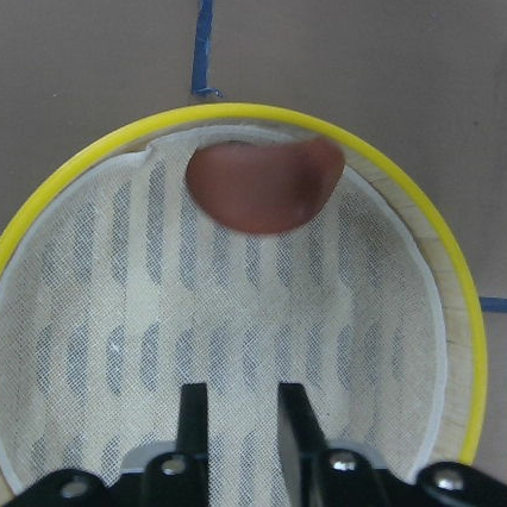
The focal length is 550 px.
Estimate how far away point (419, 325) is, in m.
0.285
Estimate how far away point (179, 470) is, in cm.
11.1
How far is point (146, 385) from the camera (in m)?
0.304
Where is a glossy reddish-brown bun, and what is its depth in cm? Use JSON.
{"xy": [252, 188], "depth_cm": 27.1}
